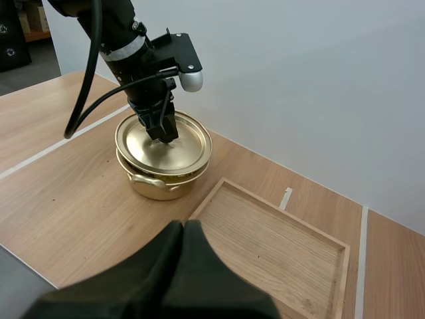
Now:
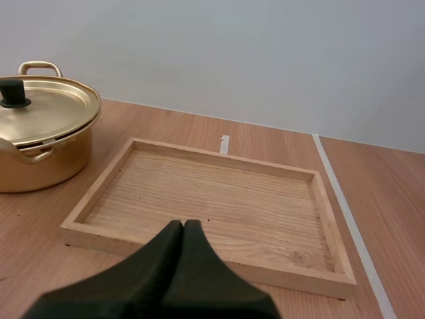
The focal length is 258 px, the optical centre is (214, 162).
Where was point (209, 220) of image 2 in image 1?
[258, 257]
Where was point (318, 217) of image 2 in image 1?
[334, 281]
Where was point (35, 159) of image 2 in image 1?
[171, 189]
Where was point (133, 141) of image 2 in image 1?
[224, 181]
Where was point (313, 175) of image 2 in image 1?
[344, 247]
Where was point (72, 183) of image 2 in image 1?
[181, 200]
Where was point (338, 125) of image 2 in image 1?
[388, 206]
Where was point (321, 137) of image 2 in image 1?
[370, 210]
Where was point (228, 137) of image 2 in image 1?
[291, 190]
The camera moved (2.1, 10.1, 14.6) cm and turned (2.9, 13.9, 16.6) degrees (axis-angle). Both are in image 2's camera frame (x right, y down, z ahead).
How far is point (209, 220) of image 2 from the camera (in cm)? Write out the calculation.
Match in image 1: (258, 257)
Lens distortion: small
Corrected for the turn = (258, 257) rotated by (-2.9, -13.9, -16.6) degrees = (223, 262)
Disparity in y = 262 - 220 = 42 px
Pixels from centre = 262 - 162 = 100 px
Depth = (focal length × move down - pixels from centre × move ahead) / disparity = (258 × 10.1 - 100 × 14.6) / 42 = (2605.8 - 1460) / 42 = 1145.8 / 42 = 27.3 cm
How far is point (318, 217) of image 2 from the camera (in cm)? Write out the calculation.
Match in image 1: (334, 281)
Lens distortion: small
Corrected for the turn = (334, 281) rotated by (-2.9, -13.9, -16.6) degrees = (295, 257)
Disparity in y = 257 - 217 = 40 px
Pixels from centre = 257 - 162 = 95 px
Depth = (focal length × move down - pixels from centre × move ahead) / disparity = (258 × 10.1 - 95 × 14.6) / 40 = (2605.8 - 1387) / 40 = 1218.8 / 40 = 30.5 cm
